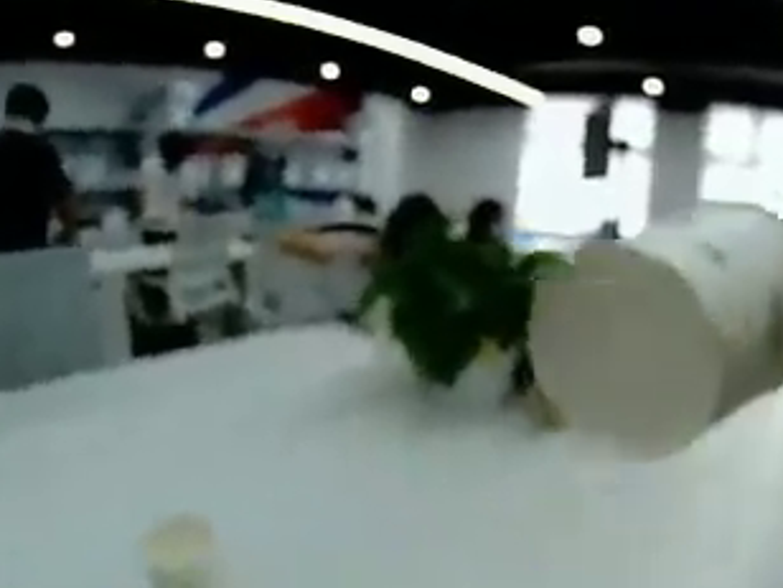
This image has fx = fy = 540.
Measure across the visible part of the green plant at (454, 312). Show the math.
Real size ≈ 23.3 cm
Opposite edges: (436, 383), (473, 243)
Size in the image = √((473 - 436)² + (383 - 243)²) = 145 px
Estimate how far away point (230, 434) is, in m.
0.738
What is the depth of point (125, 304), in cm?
247.0
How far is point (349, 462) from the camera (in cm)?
70.2
